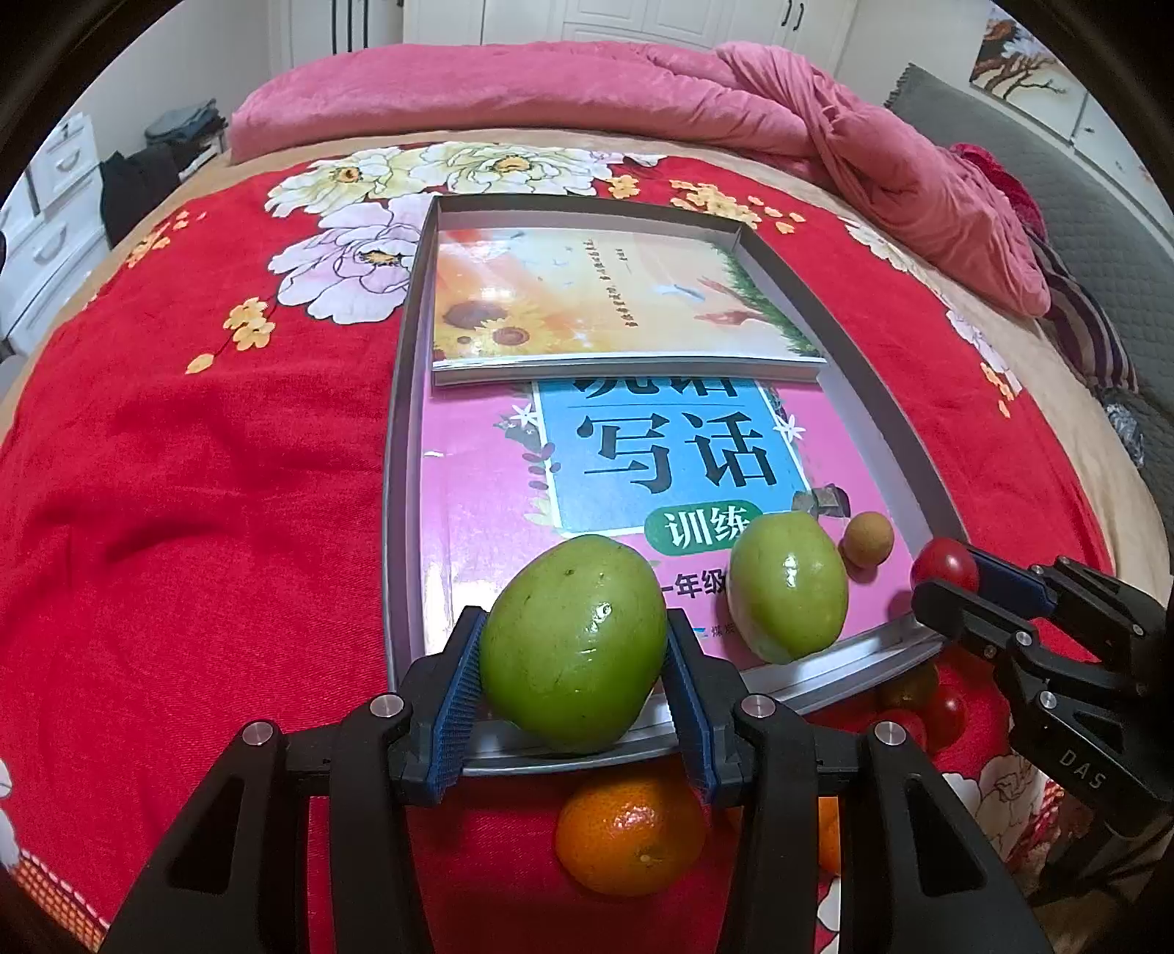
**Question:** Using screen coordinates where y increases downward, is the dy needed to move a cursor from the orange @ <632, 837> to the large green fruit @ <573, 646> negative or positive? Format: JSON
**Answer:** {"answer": "negative"}

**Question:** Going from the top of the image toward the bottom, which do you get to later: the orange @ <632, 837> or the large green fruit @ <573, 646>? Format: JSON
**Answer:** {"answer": "the orange"}

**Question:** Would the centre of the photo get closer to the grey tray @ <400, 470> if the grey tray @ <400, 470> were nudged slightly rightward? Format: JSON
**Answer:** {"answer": "yes"}

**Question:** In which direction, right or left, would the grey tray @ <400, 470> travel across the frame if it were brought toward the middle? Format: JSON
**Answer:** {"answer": "right"}

